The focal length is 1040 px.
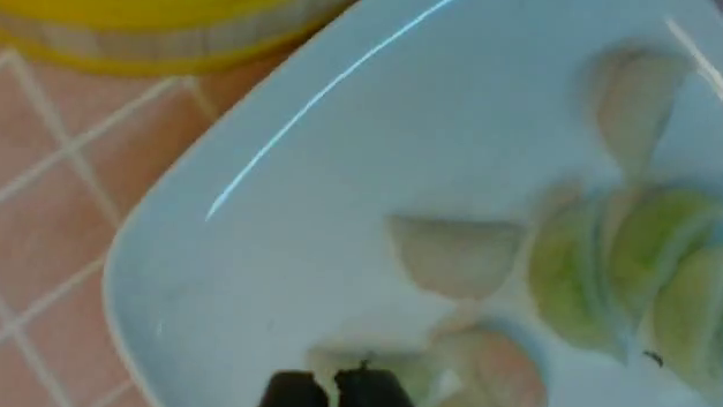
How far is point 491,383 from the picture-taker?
14.34 inches

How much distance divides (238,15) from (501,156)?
110mm

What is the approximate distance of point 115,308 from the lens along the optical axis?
329mm

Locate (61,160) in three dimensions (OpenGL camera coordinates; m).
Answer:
(-0.104, 0.015, -0.357)

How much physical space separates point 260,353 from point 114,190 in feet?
0.249

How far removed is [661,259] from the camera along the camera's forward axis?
0.367 meters

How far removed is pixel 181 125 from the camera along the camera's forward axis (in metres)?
0.365

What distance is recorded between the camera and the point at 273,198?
0.357m

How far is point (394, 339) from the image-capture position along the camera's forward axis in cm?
36.0

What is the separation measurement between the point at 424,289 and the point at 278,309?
51mm

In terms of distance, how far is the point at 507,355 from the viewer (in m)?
0.366

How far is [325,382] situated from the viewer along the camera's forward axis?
0.355m

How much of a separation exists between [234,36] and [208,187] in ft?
0.173

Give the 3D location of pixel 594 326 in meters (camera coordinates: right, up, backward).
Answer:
(0.081, -0.043, -0.367)

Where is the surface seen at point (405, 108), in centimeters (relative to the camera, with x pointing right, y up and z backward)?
(1.5, 3.3, -36.3)

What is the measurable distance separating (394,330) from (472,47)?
0.339ft

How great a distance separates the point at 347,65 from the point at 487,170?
6.1 cm

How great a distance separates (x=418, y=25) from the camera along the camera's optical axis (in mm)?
370
